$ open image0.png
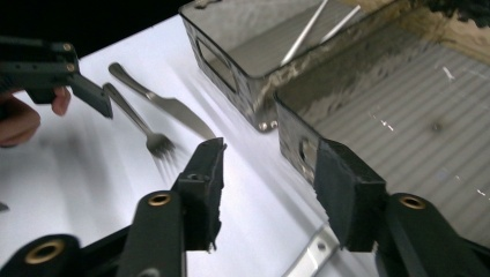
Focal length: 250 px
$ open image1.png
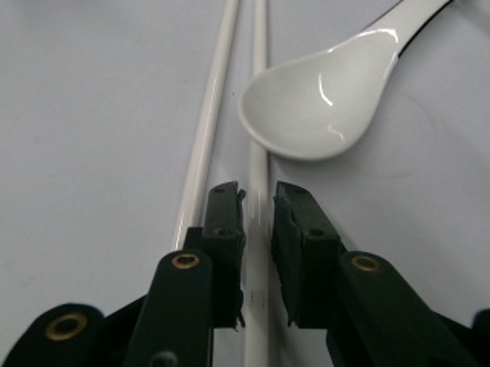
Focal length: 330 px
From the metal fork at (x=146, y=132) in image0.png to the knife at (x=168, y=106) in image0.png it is 4.1 centimeters.
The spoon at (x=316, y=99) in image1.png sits 13.0 centimeters from the camera.
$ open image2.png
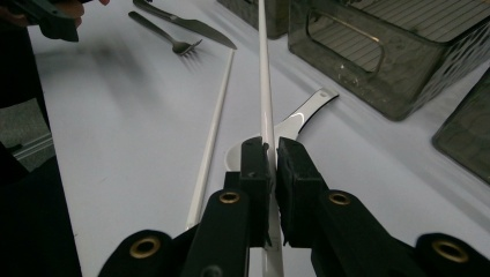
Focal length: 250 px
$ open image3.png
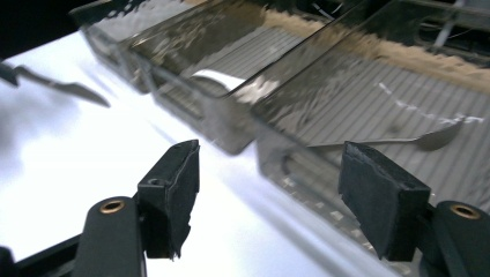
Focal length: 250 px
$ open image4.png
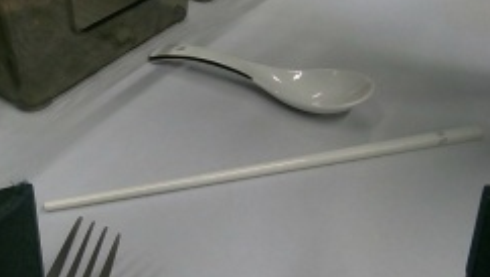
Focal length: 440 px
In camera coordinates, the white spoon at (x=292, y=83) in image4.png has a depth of 27.0 centimeters.
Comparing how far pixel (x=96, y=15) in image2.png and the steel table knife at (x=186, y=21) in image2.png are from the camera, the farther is pixel (x=96, y=15) in image2.png.
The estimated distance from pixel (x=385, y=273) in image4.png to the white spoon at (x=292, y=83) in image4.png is 12.7 centimeters.
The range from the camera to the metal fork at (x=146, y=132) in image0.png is 28.3 centimeters.
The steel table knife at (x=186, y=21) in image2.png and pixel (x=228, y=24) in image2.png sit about 6.1 centimeters from each other.
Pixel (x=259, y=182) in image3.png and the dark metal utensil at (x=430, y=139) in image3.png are 16.3 centimeters apart.
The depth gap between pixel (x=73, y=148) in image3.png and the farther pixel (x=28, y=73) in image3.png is 11.6 centimeters.
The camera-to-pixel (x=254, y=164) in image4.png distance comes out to 22.3 centimeters.
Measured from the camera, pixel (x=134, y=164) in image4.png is 20.9 centimeters away.
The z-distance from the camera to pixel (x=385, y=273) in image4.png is 18.7 centimeters.
